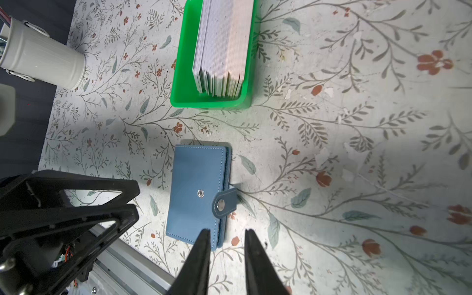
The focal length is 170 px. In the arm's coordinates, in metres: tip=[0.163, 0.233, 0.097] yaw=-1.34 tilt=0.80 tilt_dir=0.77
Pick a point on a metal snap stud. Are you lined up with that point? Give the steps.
Metal snap stud: at (220, 205)
Where the gripper would land if lowered straight down: (265, 211)
Gap right in the picture ≈ -0.032 m
Gap up in the picture ≈ 0.009 m
Picture right, in the arm's axes = (cos(yaw), sin(yaw)) = (cos(-1.34), sin(-1.34)) = (0.229, -0.973)
Picture up, in the arm's axes = (-sin(yaw), cos(yaw)) = (0.973, 0.229)
Move = gap right * picture right + gap up * picture up = -0.032 * (0.229, -0.973) + 0.009 * (0.973, 0.229) = (0.001, 0.033) m
Goal = tip + move = (0.163, 0.233) + (0.001, 0.033) = (0.164, 0.266) m
Length of the move = sqrt(0.001^2 + 0.033^2) = 0.033 m
Lined up (within 0.02 m)? 0.033 >= 0.02, so no
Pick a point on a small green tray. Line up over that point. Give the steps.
Small green tray: at (185, 96)
Where the gripper would land if lowered straight down: (265, 211)
Gap right in the picture ≈ -0.086 m
Gap up in the picture ≈ 0.126 m
Picture right, in the arm's axes = (cos(yaw), sin(yaw)) = (cos(-1.34), sin(-1.34)) = (0.229, -0.973)
Picture up, in the arm's axes = (-sin(yaw), cos(yaw)) = (0.973, 0.229)
Move = gap right * picture right + gap up * picture up = -0.086 * (0.229, -0.973) + 0.126 * (0.973, 0.229) = (0.103, 0.113) m
Goal = tip + move = (0.163, 0.233) + (0.103, 0.113) = (0.266, 0.346) m
Length of the move = sqrt(0.103^2 + 0.113^2) = 0.153 m
Lined up before the move (within 0.02 m)? 0.153 >= 0.02, so no
